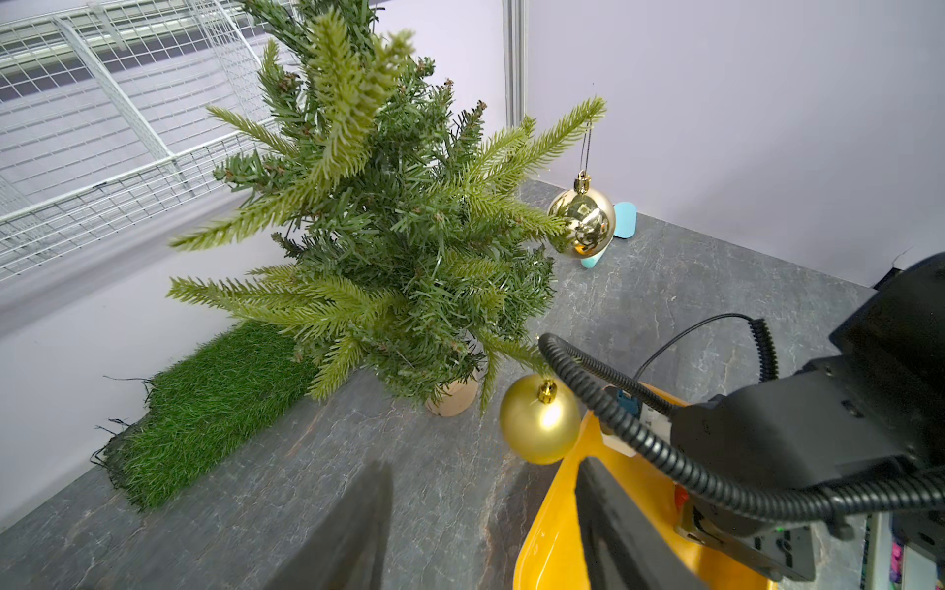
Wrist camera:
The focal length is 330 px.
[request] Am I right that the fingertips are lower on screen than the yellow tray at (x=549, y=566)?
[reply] No.
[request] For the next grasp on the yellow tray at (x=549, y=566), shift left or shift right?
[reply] right
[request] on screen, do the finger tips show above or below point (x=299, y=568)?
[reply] The finger tips appear above point (x=299, y=568) in the photo.
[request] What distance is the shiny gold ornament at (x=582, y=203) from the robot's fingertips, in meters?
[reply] I estimate 0.23 meters.
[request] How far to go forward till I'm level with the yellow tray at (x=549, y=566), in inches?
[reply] About 4 inches.
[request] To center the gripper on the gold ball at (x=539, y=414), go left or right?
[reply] Pretty sure it's right.
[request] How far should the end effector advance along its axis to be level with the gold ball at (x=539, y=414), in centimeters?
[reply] About 10 centimeters.
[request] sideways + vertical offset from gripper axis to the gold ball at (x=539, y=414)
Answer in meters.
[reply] Move the gripper 0.04 meters to the right and 0.08 meters down.
